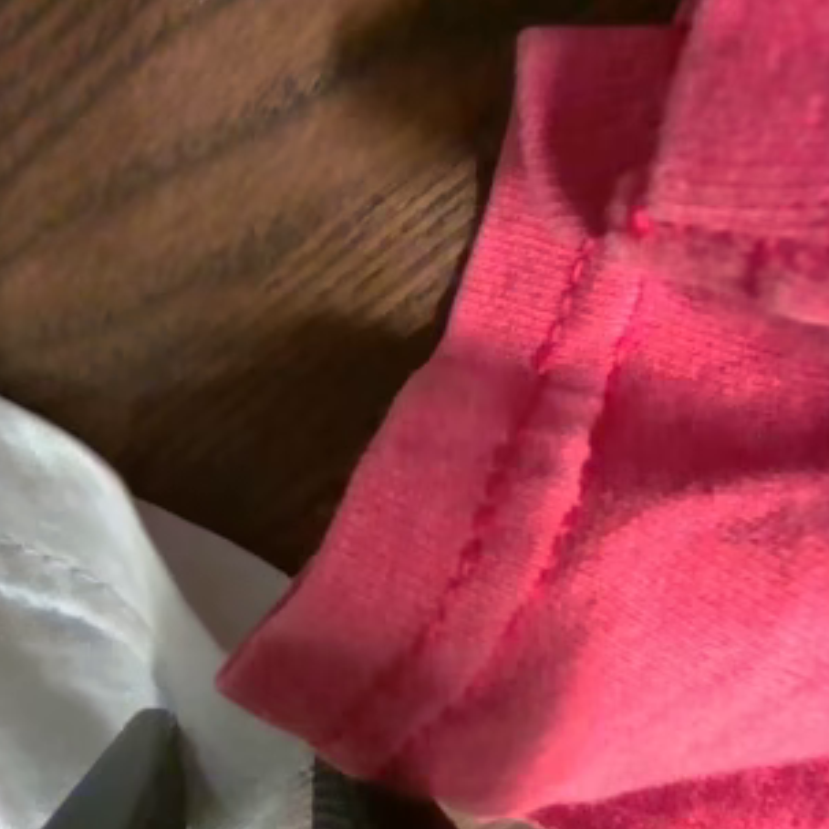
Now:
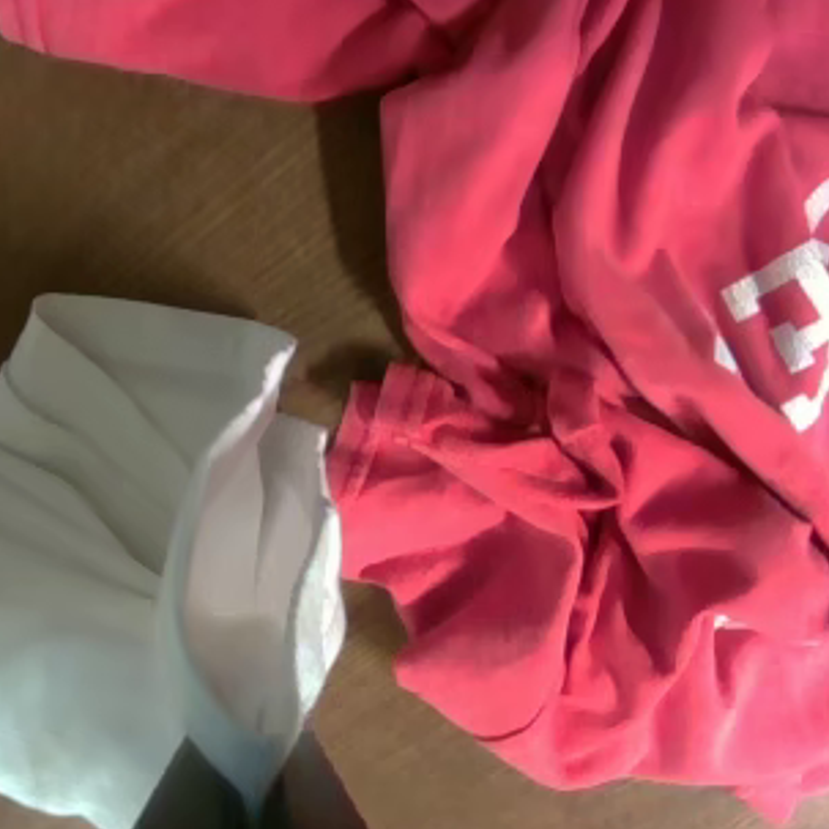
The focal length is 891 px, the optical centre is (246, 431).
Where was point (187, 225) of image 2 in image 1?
out of view
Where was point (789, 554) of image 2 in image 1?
out of view
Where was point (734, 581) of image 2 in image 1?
out of view
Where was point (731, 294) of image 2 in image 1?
out of view
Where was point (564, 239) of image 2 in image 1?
out of view
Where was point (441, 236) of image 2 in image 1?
out of view
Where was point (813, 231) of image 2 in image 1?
out of view
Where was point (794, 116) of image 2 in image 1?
out of view
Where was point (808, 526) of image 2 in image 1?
out of view
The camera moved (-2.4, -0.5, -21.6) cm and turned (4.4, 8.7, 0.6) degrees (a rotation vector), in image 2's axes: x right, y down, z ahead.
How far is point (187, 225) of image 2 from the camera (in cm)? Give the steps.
Same point in image 1: out of view, so can't triangulate
Depth ≈ 28.6 cm
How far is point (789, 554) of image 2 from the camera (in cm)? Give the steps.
Same point in image 1: out of view, so can't triangulate
Depth ≈ 24.8 cm
